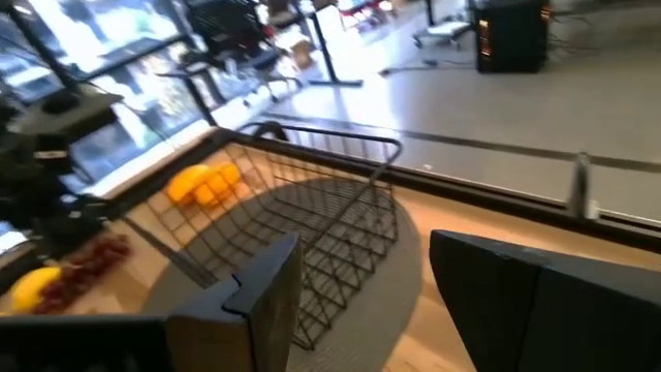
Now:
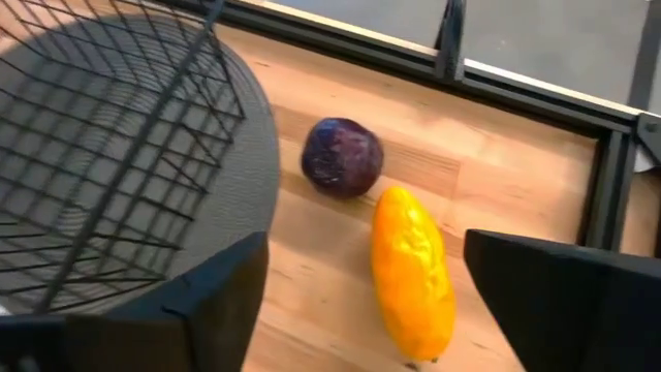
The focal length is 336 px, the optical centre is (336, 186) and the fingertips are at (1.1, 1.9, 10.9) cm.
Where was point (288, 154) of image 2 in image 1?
[427, 268]
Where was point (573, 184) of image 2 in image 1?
out of view
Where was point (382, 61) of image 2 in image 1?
[518, 206]
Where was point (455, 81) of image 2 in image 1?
[587, 219]
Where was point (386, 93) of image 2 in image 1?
[521, 231]
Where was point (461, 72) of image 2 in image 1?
[595, 214]
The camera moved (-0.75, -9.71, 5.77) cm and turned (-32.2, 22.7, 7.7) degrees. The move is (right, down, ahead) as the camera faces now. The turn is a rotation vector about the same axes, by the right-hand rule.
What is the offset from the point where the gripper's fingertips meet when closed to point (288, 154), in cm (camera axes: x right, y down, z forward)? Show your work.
Same point in image 1: (427, 268)
Lens distortion: small
Corrected for the turn = (427, 268) rotated by (32.2, -22.7, -7.7) degrees = (286, 68)
Shift in y = 68 - 154 = -86 px
Pixels from centre = 68 - 186 = -118 px
Depth = (focal length * move down - pixels from centre * move ahead) / shift = (336 * (-9.71) - (-118) * 5.77) / (-86) = (-3262.56 - (-680.86)) / (-86) = -2581.7 / (-86) = 30.0 cm
Right of the camera = (x - centre x) * depth / focal length = (288 - 336) * 30.0 / 336 = -4.3 cm
Down from the camera = (y - centre y) * depth / focal length = (154 - 186) * 30.0 / 336 = -2.9 cm
From the fingertips = (right, down, depth) - fingertips = (-4.3, -2.9, 30.0) - (1.1, 1.9, 10.9) = (-5.4, -4.8, 19.1) cm
Is that point where the fingertips would close? no
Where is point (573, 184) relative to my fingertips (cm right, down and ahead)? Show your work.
Same point in image 1: out of view, so can't triangulate
Depth by eye: about 28.3 cm
Right of the camera: about 20.2 cm
Down from the camera: about -0.2 cm
From the fingertips = (right, down, depth) - fingertips = (20.2, -0.2, 28.3) - (1.1, 1.9, 10.9) = (19.1, -2.1, 17.4) cm
Is that point where the fingertips would close? no
